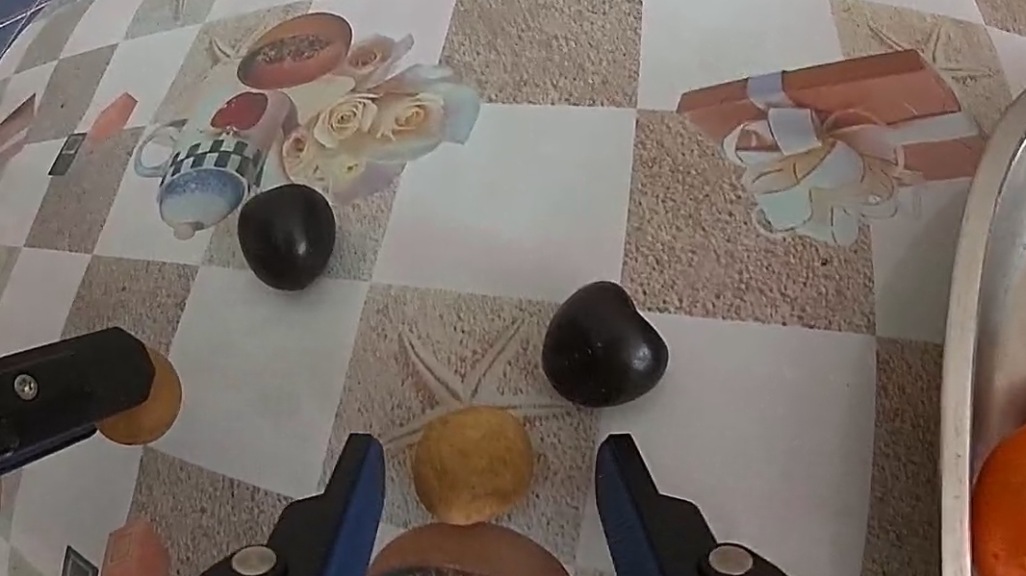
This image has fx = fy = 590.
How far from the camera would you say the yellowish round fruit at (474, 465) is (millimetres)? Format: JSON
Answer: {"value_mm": 115}
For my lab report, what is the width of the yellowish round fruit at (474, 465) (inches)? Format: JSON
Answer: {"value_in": 1.1}
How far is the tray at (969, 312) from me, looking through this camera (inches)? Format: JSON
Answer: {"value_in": 3.4}
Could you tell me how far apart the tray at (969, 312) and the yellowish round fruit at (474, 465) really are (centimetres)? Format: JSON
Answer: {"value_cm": 10.6}
